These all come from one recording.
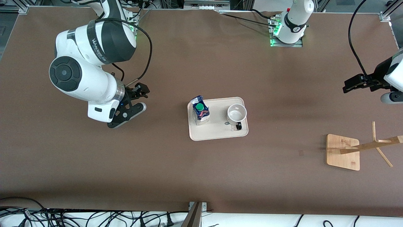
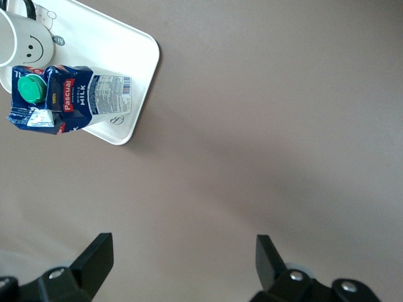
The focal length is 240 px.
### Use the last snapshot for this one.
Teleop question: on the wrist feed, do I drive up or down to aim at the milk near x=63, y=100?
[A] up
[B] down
A

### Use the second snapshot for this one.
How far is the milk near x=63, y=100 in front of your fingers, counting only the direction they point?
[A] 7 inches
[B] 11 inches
A

